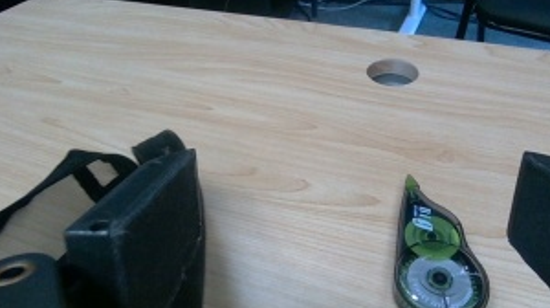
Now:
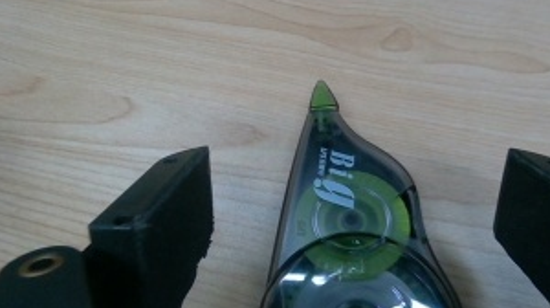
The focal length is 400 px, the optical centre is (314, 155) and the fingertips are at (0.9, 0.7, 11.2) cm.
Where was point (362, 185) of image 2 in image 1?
[435, 221]
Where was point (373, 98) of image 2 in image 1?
[435, 185]
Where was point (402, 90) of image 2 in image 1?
[450, 182]
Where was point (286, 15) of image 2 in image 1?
[383, 141]
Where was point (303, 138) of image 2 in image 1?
[403, 201]
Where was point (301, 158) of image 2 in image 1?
[403, 210]
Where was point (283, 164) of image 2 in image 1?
[392, 214]
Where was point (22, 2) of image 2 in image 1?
[235, 128]
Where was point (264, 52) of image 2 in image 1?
[373, 159]
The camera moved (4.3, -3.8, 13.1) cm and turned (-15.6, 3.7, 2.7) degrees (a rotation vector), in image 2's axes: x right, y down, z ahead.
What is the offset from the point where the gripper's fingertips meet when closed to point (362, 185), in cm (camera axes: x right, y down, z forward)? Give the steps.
Same point in image 1: (435, 221)
Lens distortion: small
With the camera's turn undone = (435, 221) rotated by (15.6, -3.7, -2.7) degrees = (407, 106)
Parallax in y = 106 - 185 = -79 px
Pixels from centre = 106 - 155 = -49 px
Depth = (focal length × move down - pixels from centre × move ahead) / parallax = (400 × (-3.8) - (-49) × 13.1) / (-79) = (-1520 - (-641.9)) / (-79) = -878.1 / (-79) = 11.1 cm
Right of the camera = (x - centre x) × depth / focal length = (362 - 314) × 11.1 / 400 = 1.3 cm
Down from the camera = (y - centre y) × depth / focal length = (185 - 155) × 11.1 / 400 = 0.8 cm
From the fingertips = (right, down, depth) - fingertips = (1.3, 0.8, 11.1) - (0.9, 0.7, 11.2) = (0.4, 0.1, -0.1) cm
Would the fingertips close on that exact spot? yes
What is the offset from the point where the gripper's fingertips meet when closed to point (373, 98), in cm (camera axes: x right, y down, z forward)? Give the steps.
Same point in image 1: (435, 185)
Lens distortion: small
With the camera's turn undone = (435, 185) rotated by (15.6, -3.7, -2.7) degrees = (408, 70)
Parallax in x = 408 - 373 = 35 px
Pixels from centre = 408 - 314 = 94 px
Depth = (focal length × move right - pixels from centre × move ahead) / parallax = (400 × 4.3 - 94 × 13.1) / 35 = (1720 - 1231.4) / 35 = 488.6 / 35 = 14.0 cm
Right of the camera = (x - centre x) × depth / focal length = (373 - 314) × 14.0 / 400 = 2.1 cm
Down from the camera = (y - centre y) × depth / focal length = (98 - 155) × 14.0 / 400 = -2.0 cm
From the fingertips = (right, down, depth) - fingertips = (2.1, -2.0, 14.0) - (0.9, 0.7, 11.2) = (1.2, -2.7, 2.8) cm
Would the fingertips close on that exact spot? no
